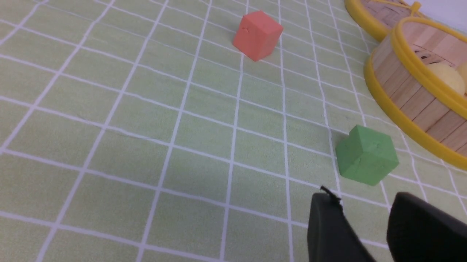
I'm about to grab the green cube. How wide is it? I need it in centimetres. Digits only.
5.3
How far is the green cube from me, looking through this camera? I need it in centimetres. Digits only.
27.0
